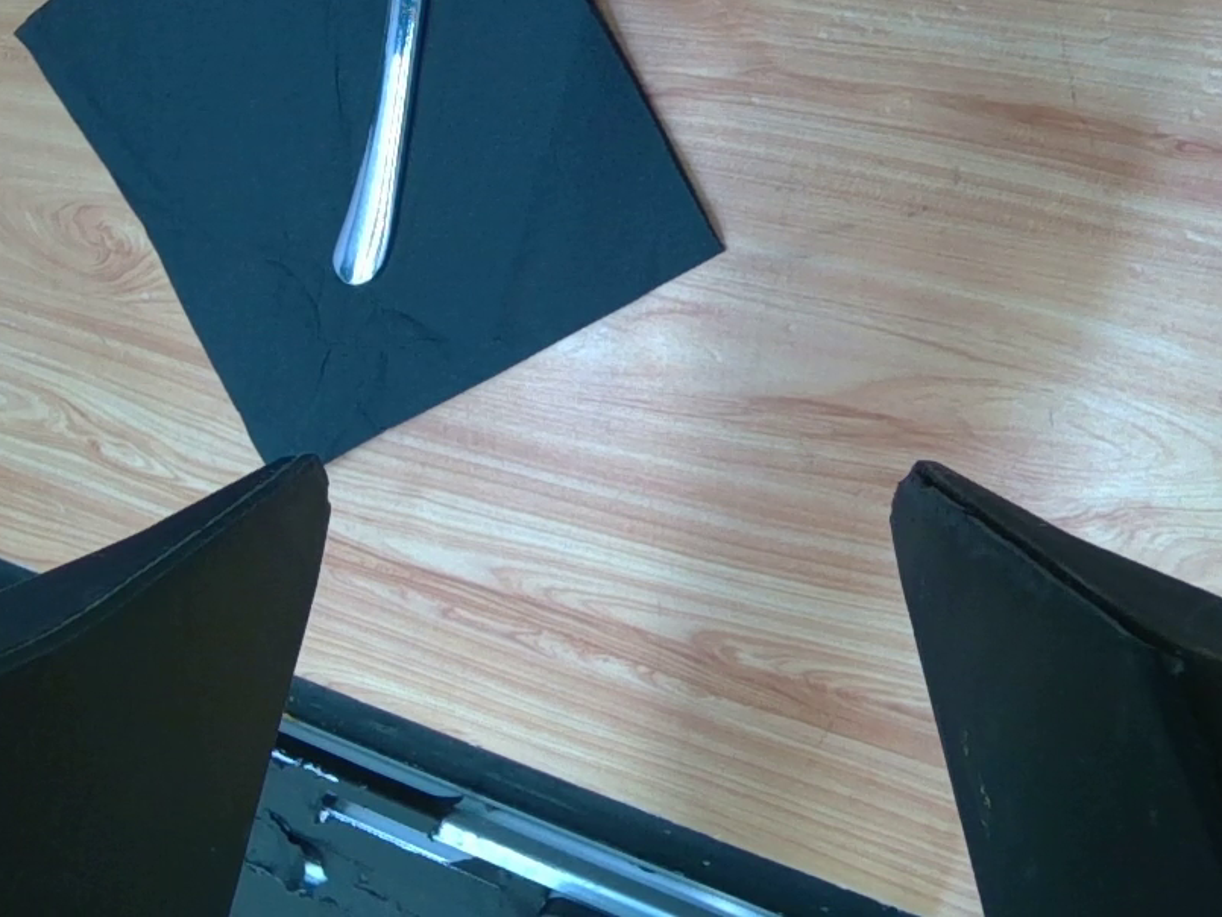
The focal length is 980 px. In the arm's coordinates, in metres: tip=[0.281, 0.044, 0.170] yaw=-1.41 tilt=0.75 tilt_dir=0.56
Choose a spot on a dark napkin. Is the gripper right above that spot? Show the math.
Dark napkin: at (205, 41)
Where the gripper would land: (789, 323)
Offset right in the picture ≈ -0.208 m
Offset up in the picture ≈ 0.092 m
Picture right, in the arm's axes = (cos(yaw), sin(yaw)) = (cos(-1.41), sin(-1.41)) = (0.160, -0.987)
Picture up, in the arm's axes = (-sin(yaw), cos(yaw)) = (0.987, 0.160)
Move = offset right × picture right + offset up × picture up = -0.208 × (0.160, -0.987) + 0.092 × (0.987, 0.160) = (0.058, 0.220) m
Target = tip + move = (0.281, 0.044) + (0.058, 0.220) = (0.339, 0.264) m
Length of the move = √(0.058² + 0.220²) = 0.228 m
Lined up (within 0.02 m)? 0.228 ≥ 0.02, so no
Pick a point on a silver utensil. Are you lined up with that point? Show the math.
Silver utensil: at (368, 193)
Where the gripper would land: (789, 323)
Offset right in the picture ≈ -0.145 m
Offset up in the picture ≈ 0.040 m
Picture right, in the arm's axes = (cos(yaw), sin(yaw)) = (cos(-1.41), sin(-1.41)) = (0.160, -0.987)
Picture up, in the arm's axes = (-sin(yaw), cos(yaw)) = (0.987, 0.160)
Move = offset right × picture right + offset up × picture up = -0.145 × (0.160, -0.987) + 0.040 × (0.987, 0.160) = (0.016, 0.150) m
Target = tip + move = (0.281, 0.044) + (0.016, 0.150) = (0.297, 0.194) m
Length of the move = √(0.016² + 0.150²) = 0.151 m
Lined up (within 0.02 m)? 0.151 ≥ 0.02, so no
